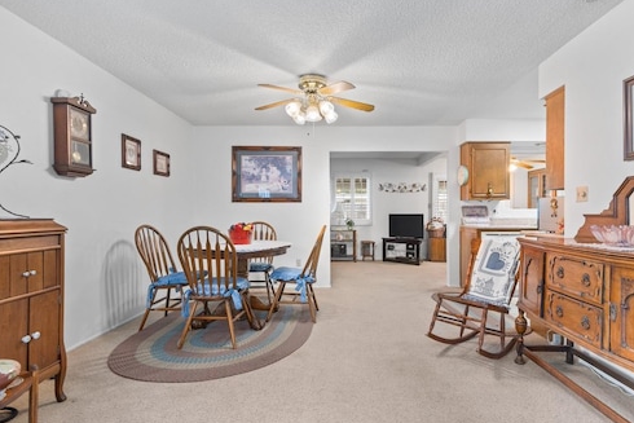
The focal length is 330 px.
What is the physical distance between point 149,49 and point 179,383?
2.50m

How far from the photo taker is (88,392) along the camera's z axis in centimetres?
209

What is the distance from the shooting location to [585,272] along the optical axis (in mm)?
1588

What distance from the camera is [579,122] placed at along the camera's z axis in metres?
2.27

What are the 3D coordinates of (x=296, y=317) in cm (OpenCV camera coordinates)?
(-19, 112, 346)

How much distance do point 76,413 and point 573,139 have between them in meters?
3.67

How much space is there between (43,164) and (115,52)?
105cm

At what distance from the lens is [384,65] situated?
2860mm

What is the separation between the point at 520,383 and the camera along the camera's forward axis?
1986mm

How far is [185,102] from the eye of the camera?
4047 millimetres

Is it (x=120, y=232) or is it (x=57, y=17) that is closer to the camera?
(x=57, y=17)

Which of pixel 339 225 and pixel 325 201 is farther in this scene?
pixel 339 225

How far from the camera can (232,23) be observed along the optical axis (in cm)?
229

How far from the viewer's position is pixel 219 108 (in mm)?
4202

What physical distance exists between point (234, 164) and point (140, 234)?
1.90m

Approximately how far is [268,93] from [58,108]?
5.94 feet

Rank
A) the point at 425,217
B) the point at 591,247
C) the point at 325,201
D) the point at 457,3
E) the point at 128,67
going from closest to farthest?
1. the point at 591,247
2. the point at 457,3
3. the point at 128,67
4. the point at 325,201
5. the point at 425,217

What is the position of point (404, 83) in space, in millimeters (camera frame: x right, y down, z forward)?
(896, -1291, 3267)

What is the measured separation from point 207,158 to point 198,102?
1.20 meters

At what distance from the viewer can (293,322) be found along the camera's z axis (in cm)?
329

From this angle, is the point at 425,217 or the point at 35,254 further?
the point at 425,217

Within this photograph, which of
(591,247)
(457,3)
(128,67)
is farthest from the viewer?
(128,67)

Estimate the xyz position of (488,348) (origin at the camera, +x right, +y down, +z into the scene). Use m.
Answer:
(1.40, 1.11, 2.52)
